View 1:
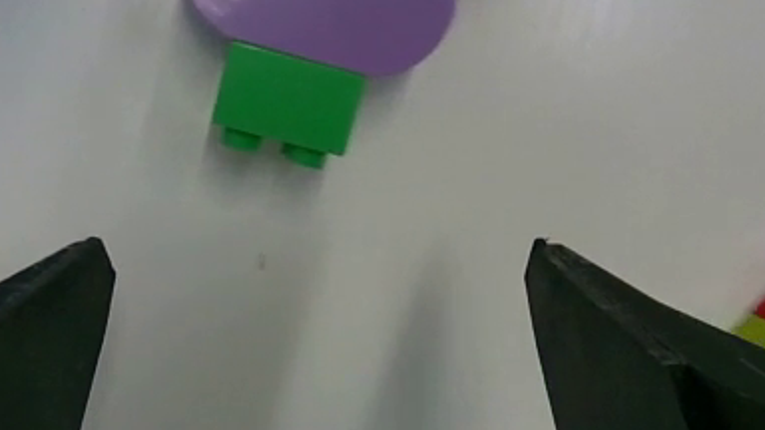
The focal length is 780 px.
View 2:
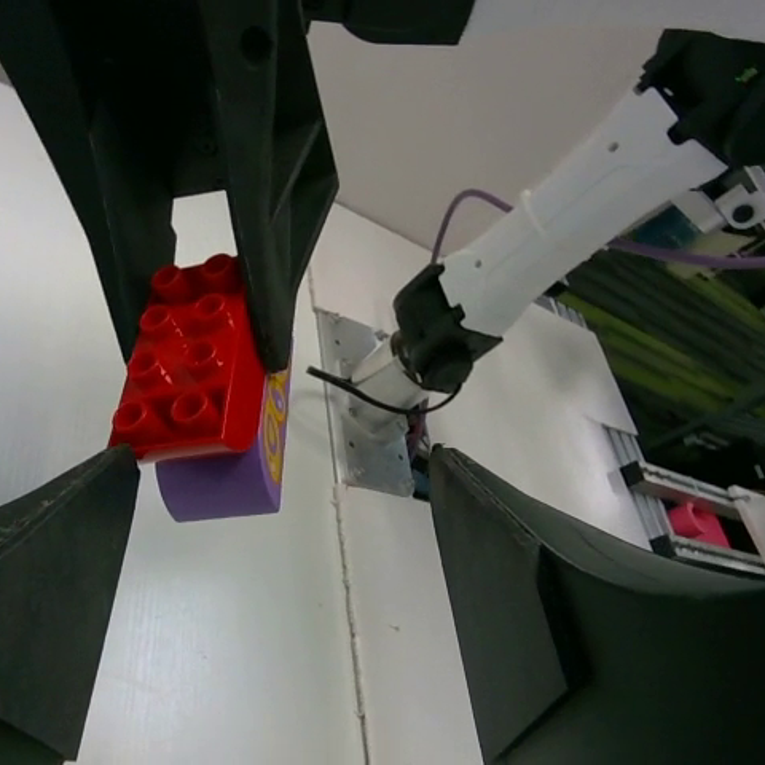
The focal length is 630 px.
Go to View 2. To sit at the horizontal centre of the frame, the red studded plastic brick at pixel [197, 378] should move right.
